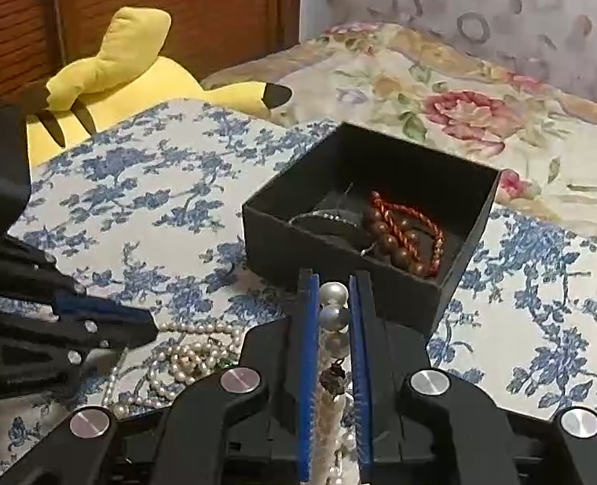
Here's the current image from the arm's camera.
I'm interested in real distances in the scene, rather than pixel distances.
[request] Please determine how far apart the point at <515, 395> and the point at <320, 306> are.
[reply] 19.0 centimeters
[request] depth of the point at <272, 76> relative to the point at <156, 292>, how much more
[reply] 81.3 centimeters
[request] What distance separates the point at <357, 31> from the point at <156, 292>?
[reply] 129.4 centimeters
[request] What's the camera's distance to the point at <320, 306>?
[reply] 11.5 centimeters
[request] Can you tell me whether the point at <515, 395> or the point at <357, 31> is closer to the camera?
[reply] the point at <515, 395>
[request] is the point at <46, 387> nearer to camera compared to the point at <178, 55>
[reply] yes
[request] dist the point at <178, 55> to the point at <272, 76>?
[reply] 24.8 centimeters
